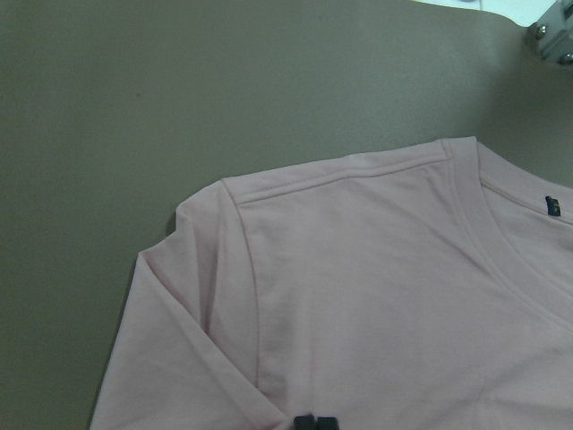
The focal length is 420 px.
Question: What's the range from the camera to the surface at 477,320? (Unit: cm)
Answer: 21.4 cm

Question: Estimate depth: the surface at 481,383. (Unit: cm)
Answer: 20.3 cm

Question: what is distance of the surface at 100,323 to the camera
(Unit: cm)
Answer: 18.1 cm

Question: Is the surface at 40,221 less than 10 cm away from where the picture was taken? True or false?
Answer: false

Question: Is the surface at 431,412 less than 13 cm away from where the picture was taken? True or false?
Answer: false

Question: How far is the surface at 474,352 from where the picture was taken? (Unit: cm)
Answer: 20.8 cm

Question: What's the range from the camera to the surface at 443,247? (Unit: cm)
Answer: 22.5 cm

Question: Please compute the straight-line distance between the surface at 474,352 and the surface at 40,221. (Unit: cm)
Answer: 21.7 cm

